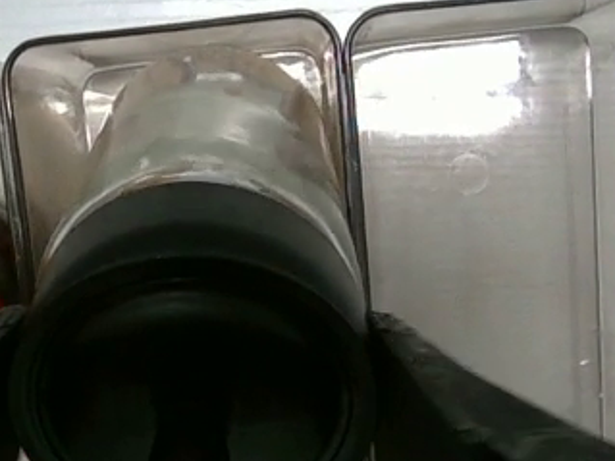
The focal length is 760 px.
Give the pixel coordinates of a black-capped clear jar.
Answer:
(203, 126)

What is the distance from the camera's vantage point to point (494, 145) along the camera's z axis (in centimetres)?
23.4

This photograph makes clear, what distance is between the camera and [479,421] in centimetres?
9.2

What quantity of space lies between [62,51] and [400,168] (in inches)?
4.31

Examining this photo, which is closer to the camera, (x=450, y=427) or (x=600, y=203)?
(x=450, y=427)

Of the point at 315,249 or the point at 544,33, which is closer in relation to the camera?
the point at 315,249

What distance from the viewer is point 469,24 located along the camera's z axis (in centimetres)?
22.9

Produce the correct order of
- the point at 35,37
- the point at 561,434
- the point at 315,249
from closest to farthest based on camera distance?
the point at 561,434 < the point at 315,249 < the point at 35,37

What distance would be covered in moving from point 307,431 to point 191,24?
0.482 ft

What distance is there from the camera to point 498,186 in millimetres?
236

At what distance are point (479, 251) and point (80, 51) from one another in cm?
13.7

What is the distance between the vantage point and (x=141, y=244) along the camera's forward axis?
108 millimetres

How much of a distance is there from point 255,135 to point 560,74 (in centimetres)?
11.8

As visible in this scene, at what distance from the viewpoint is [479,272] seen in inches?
9.42

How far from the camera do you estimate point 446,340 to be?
24.2 centimetres

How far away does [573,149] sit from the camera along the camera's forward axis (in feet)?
0.770

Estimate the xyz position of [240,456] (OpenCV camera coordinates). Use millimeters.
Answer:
(-11, 35, 118)

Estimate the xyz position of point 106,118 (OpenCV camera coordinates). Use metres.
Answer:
(-0.060, -0.033, 0.222)
